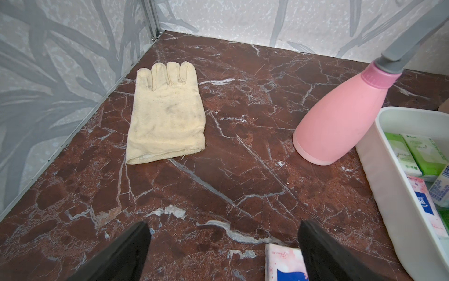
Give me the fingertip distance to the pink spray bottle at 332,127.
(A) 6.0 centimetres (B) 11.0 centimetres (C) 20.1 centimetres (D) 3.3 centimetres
C
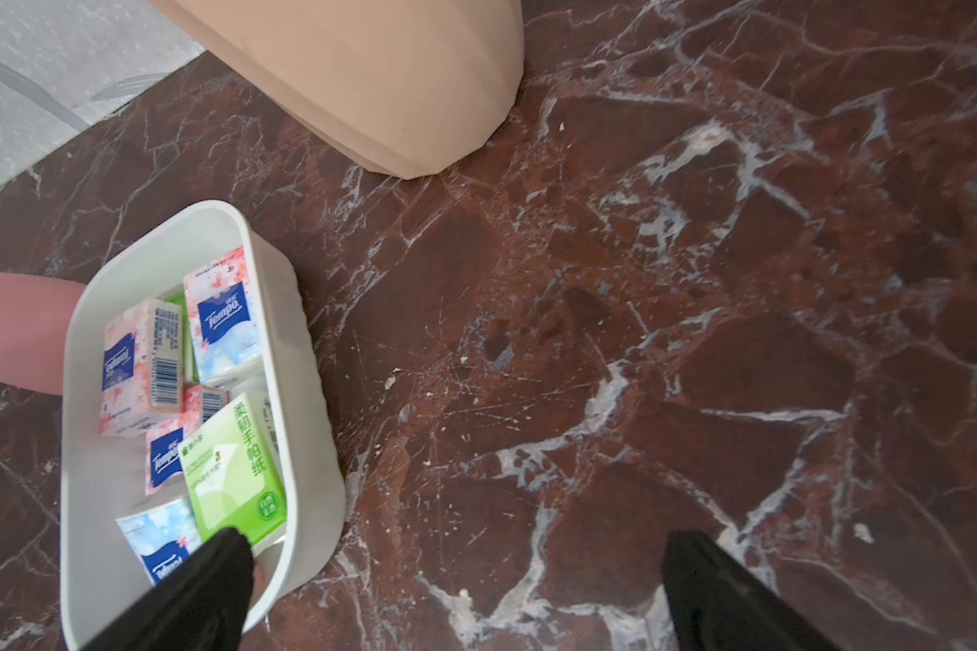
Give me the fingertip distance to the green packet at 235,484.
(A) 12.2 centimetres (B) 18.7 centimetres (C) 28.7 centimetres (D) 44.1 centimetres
B
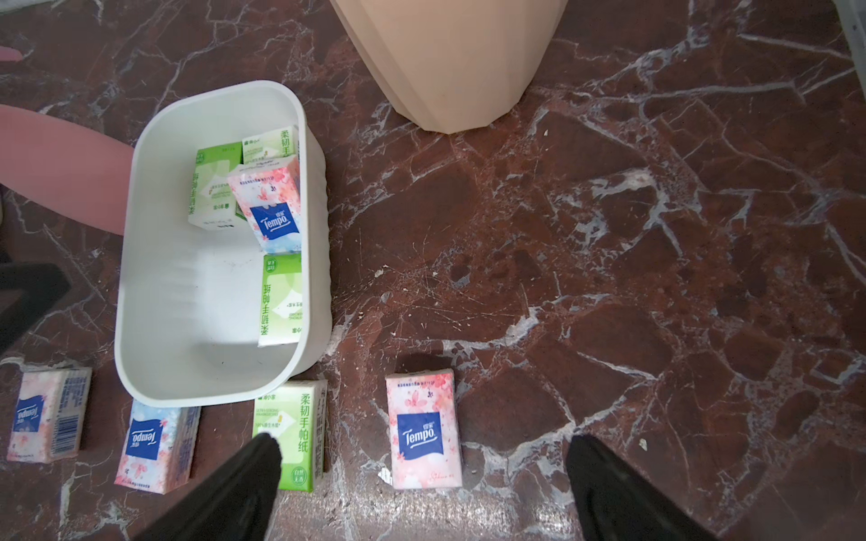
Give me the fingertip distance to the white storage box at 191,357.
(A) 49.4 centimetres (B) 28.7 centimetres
B
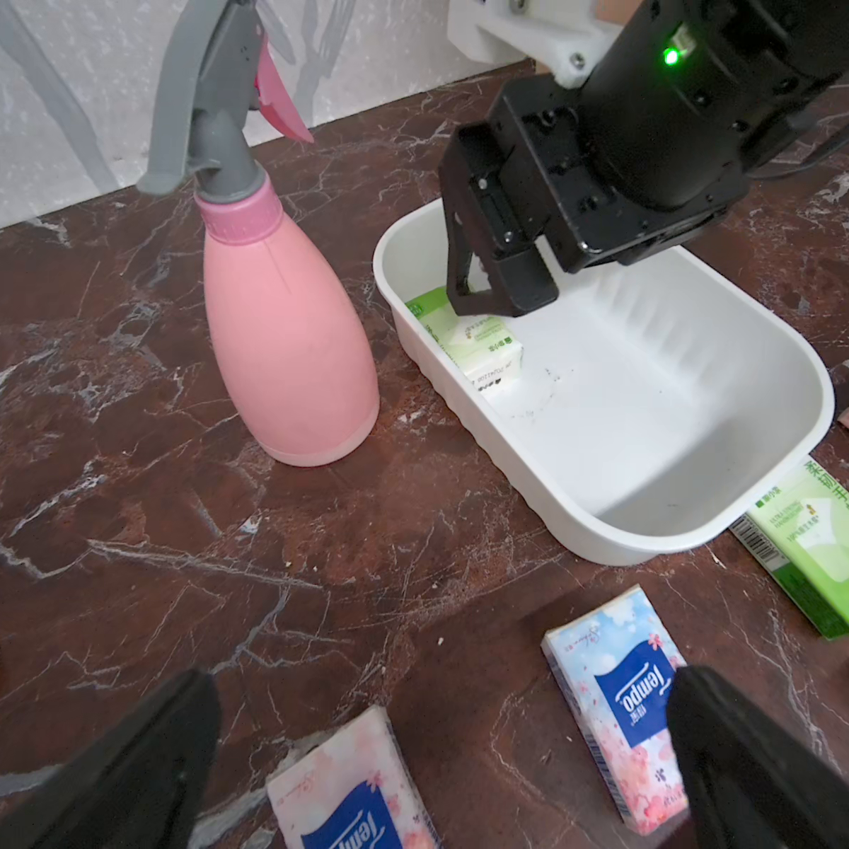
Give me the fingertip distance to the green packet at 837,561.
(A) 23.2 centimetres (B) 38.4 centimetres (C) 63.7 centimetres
A
